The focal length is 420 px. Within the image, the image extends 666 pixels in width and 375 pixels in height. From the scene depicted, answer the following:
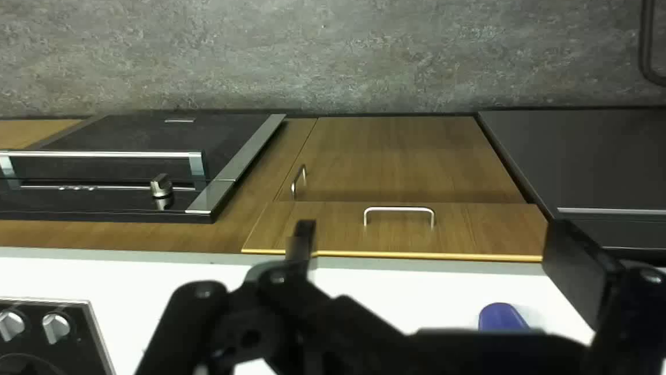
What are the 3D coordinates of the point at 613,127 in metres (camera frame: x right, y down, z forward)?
(0.634, -0.136, 0.936)

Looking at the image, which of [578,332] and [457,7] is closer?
[578,332]

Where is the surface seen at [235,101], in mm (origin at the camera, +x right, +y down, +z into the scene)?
(-308, -274, 1347)

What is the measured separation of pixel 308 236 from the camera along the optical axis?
147 millimetres

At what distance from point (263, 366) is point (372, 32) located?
919mm

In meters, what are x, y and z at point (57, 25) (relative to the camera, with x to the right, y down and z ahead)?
(-0.841, -0.497, 1.314)

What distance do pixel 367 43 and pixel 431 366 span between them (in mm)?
1224

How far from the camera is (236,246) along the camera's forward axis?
65.4cm

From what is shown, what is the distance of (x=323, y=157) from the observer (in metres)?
0.942

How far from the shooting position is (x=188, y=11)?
4.084 ft

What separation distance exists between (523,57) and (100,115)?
1.248 metres

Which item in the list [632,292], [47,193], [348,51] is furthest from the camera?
[348,51]

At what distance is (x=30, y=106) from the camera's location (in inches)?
57.14

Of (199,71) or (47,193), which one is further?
(199,71)

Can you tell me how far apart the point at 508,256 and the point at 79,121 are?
1.252 metres

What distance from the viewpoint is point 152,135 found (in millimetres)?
1091

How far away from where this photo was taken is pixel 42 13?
4.283 ft

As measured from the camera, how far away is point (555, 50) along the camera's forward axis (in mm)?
1153

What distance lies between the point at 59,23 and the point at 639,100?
5.696ft

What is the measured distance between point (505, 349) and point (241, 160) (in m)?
0.866

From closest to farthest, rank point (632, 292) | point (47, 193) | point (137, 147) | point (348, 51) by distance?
point (632, 292), point (47, 193), point (137, 147), point (348, 51)

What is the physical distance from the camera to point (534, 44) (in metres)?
1.154
